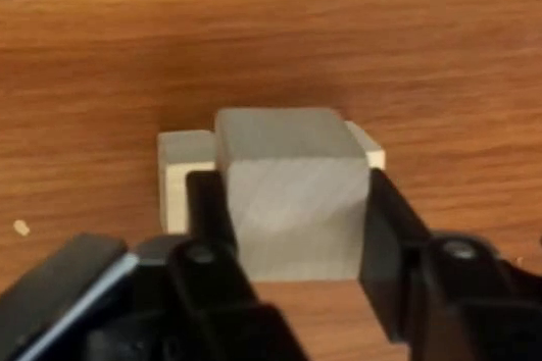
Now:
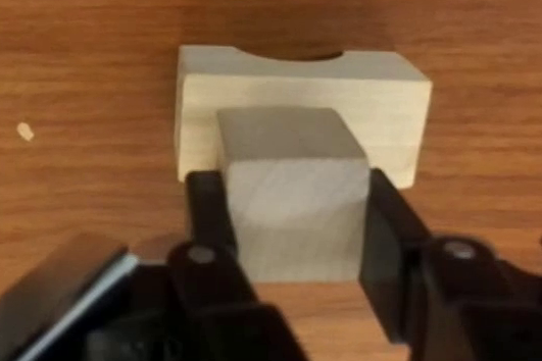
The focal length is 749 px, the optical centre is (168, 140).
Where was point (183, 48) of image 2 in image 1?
[161, 136]
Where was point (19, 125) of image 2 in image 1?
[16, 223]
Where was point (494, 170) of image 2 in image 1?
[447, 227]
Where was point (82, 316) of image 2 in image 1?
on the gripper
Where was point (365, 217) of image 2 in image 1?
on the gripper
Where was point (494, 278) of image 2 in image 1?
on the gripper
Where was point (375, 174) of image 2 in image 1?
on the gripper
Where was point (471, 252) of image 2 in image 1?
on the gripper
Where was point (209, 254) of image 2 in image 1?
on the gripper
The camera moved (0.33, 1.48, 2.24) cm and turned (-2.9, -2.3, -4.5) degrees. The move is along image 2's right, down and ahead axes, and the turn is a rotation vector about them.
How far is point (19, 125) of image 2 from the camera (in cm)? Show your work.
In image 1: (16, 223)
Lens distortion: small
Corrected for the turn = (16, 223) rotated by (2.9, 2.3, 4.5) degrees = (43, 174)
Disparity in y = 174 - 125 = 49 px
Pixels from centre = 174 - 140 = 34 px
Depth = (focal length * move down - pixels from centre * move ahead) / disparity = (749 * 1.48 - 34 * 2.24) / 49 = (1108.52 - 76.16) / 49 = 1032.36 / 49 = 21.1 cm
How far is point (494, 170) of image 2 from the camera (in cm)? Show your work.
In image 1: (447, 227)
Lens distortion: small
Corrected for the turn = (447, 227) rotated by (2.9, 2.3, 4.5) degrees = (474, 213)
Disparity in y = 213 - 170 = 43 px
Pixels from centre = 213 - 140 = 73 px
Depth = (focal length * move down - pixels from centre * move ahead) / disparity = (749 * 1.48 - 73 * 2.24) / 43 = (1108.52 - 163.52) / 43 = 945 / 43 = 22.0 cm
